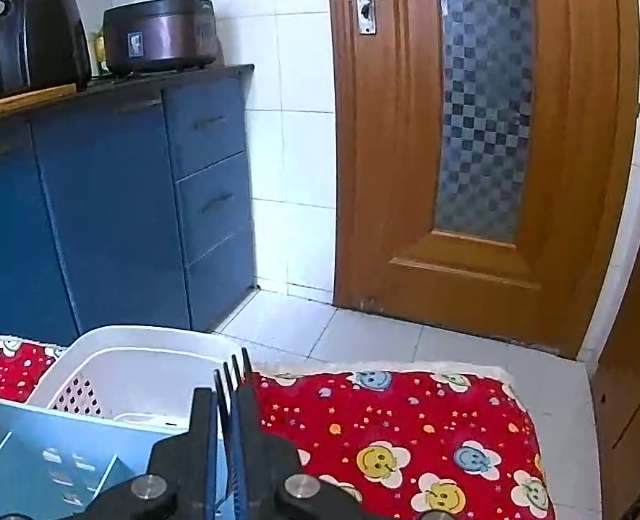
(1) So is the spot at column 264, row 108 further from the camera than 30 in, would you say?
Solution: Yes
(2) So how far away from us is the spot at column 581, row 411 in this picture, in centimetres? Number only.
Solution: 107.3
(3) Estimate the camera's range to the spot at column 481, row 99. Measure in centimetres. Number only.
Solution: 108.6
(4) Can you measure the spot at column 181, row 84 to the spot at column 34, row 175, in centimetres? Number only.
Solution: 47.6
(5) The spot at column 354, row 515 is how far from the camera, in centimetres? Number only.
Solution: 6.8
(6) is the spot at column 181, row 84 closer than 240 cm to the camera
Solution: Yes
